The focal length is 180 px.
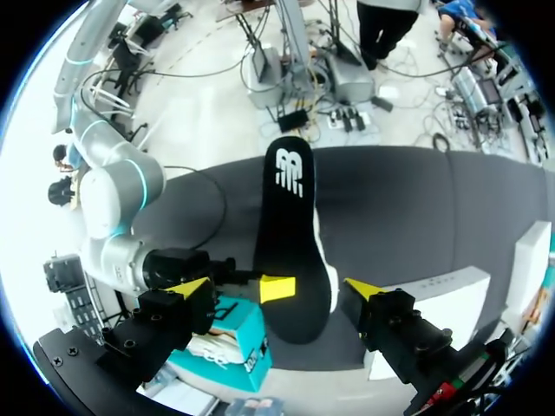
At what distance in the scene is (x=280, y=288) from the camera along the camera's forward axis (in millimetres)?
183

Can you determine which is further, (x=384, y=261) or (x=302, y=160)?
(x=384, y=261)

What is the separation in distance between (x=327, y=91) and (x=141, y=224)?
126.2 centimetres

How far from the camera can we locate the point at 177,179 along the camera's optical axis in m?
0.55

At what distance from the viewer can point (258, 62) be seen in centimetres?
82.4

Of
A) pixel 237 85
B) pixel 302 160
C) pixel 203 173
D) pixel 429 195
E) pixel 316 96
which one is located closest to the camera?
pixel 302 160

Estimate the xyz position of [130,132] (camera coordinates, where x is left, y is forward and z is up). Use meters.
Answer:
(1.946, 1.634, 1.066)

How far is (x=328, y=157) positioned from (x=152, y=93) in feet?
8.59

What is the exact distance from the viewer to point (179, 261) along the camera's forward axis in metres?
0.18

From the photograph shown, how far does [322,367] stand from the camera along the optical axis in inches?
17.47

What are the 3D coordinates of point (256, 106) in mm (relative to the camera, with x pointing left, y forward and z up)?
(151, 1069, 717)

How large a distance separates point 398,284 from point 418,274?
0.07 metres

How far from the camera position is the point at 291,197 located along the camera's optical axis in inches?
7.78

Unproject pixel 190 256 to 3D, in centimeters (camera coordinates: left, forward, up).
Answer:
(10.3, 19.2, -5.1)

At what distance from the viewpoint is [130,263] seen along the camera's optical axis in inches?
6.75

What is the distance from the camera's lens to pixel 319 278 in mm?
188

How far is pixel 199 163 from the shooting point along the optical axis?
54.90 inches

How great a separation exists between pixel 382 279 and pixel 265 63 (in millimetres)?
1103

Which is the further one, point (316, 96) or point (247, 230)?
point (316, 96)

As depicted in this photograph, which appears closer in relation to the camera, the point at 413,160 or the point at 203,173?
the point at 413,160

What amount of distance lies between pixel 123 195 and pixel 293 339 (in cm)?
31.1

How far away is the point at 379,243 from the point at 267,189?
1.125 ft

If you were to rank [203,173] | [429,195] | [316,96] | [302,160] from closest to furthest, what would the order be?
[302,160] < [429,195] < [203,173] < [316,96]
